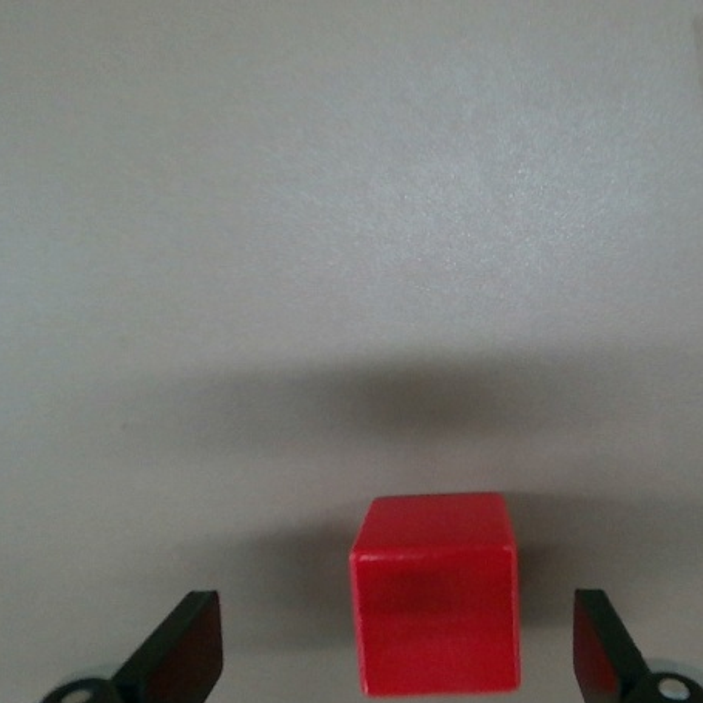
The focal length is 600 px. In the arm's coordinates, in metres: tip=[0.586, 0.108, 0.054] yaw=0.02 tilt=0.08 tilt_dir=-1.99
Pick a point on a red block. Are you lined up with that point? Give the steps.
Red block: at (438, 594)
Where the gripper would land: (403, 574)
Error right in the image ≈ 0.010 m
Error up in the image ≈ -0.006 m
Image right, in the arm's axes = (cos(yaw), sin(yaw)) = (cos(0.02), sin(0.02)) = (1.000, 0.020)
Image up, in the arm's axes = (-sin(yaw), cos(yaw)) = (-0.020, 1.000)
Move = error right * image right + error up * image up = 0.010 * (1.000, 0.020) + (-0.006) * (-0.020, 1.000) = (0.010, -0.006) m
Target = tip + move = (0.586, 0.108) + (0.010, -0.006) = (0.596, 0.102) m
Distance to move = sqrt(0.010^2 + (-0.006)^2) = 0.012 m
Lined up (within 0.02 m)? 0.012 < 0.02, so yes
